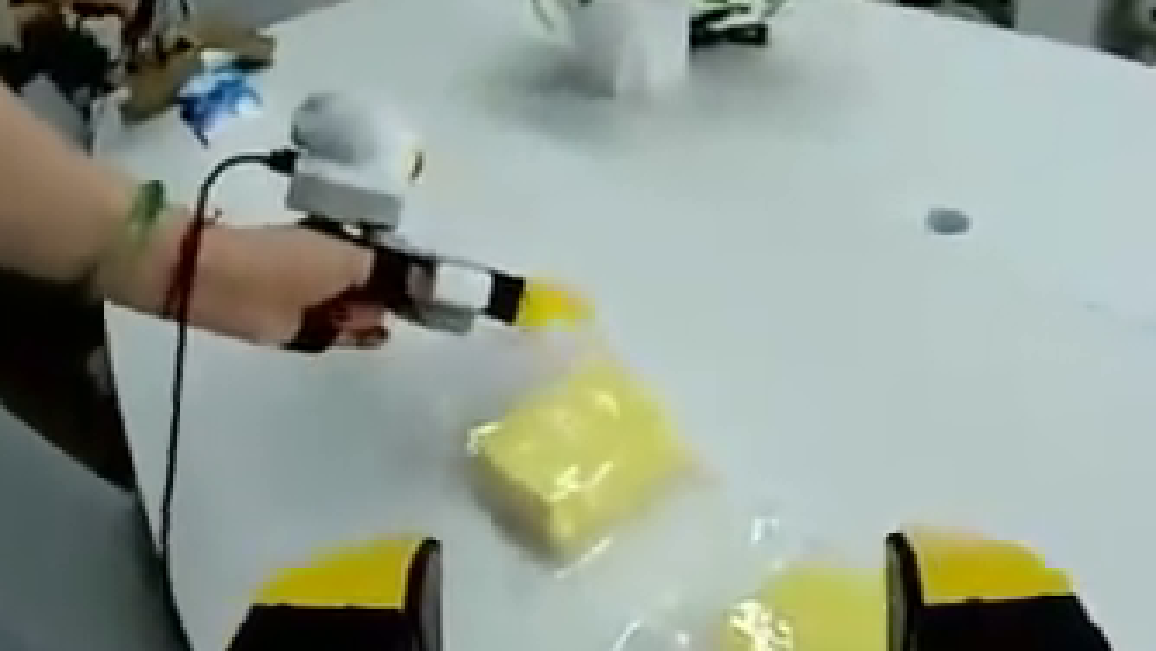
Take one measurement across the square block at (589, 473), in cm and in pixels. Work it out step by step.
Actual size ≈ 8.6 cm
Endpoints: (535, 392), (624, 525)
Size in the image = √((624 - 535)² + (525 - 392)²) = 160 px
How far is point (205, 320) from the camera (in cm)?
32.3
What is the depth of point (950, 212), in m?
0.589
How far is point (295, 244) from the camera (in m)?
0.348
